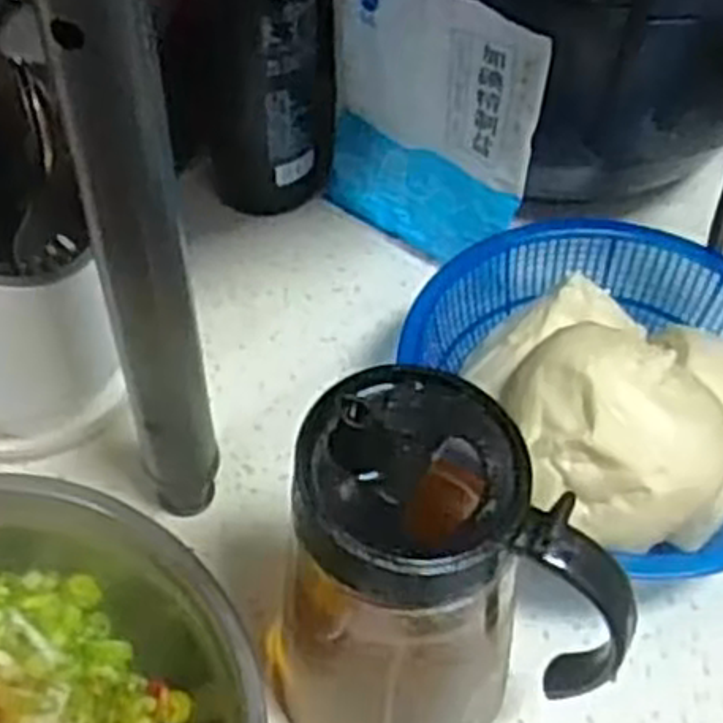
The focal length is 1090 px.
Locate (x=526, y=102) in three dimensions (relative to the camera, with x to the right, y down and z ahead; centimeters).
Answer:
(7.5, -11.9, 49.8)

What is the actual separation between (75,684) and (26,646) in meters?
0.025

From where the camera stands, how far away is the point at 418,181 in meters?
0.568

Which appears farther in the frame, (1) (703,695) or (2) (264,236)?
(2) (264,236)

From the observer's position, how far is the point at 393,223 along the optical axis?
0.594m

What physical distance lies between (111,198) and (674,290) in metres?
0.284

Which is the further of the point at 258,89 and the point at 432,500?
the point at 258,89

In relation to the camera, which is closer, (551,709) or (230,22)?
(551,709)

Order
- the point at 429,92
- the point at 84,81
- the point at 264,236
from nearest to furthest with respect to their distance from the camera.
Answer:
the point at 84,81
the point at 429,92
the point at 264,236

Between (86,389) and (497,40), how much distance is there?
0.800 feet

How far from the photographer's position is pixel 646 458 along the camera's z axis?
0.400m

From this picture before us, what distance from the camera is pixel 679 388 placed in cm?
41.1

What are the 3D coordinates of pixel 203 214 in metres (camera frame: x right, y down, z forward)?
(-0.088, -0.082, 0.597)

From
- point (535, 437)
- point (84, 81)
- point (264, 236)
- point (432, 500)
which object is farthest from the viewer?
point (264, 236)

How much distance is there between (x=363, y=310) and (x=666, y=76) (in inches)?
7.35

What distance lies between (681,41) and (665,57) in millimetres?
12

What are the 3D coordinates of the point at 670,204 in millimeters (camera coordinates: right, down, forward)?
(166, -84, 589)

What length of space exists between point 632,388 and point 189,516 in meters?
0.208

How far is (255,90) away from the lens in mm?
537

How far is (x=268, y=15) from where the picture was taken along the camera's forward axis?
50.3 cm

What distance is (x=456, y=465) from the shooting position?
1.125ft

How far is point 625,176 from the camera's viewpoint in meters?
0.576

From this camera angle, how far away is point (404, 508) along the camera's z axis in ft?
1.121
